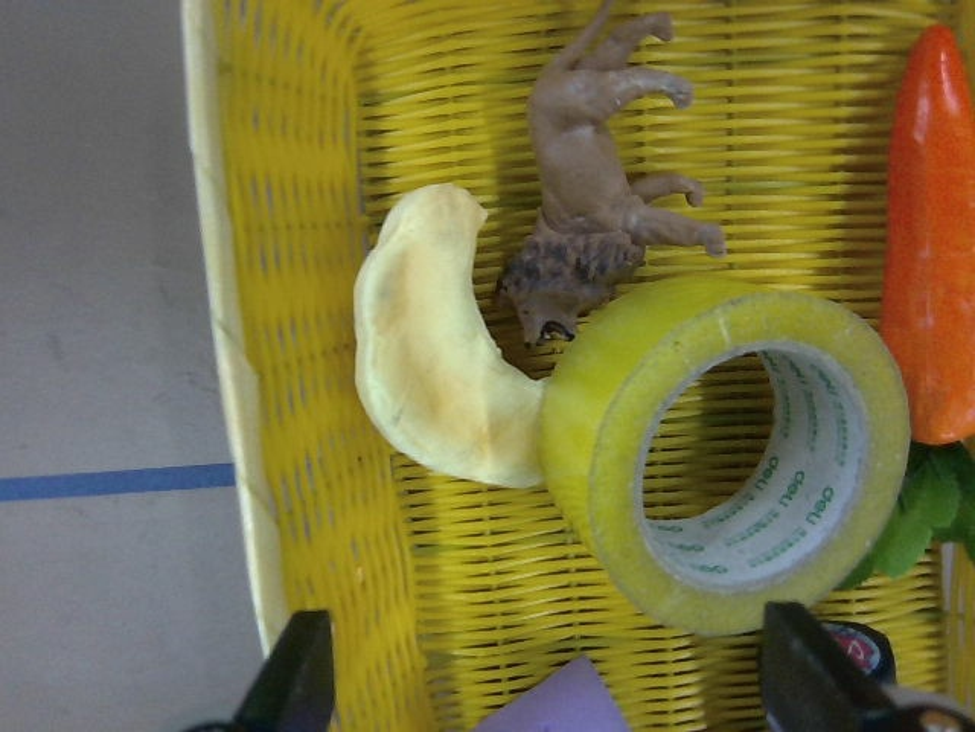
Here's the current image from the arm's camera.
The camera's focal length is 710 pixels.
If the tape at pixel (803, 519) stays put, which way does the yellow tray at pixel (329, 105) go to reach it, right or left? right
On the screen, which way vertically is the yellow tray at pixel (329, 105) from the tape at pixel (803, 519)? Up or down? up
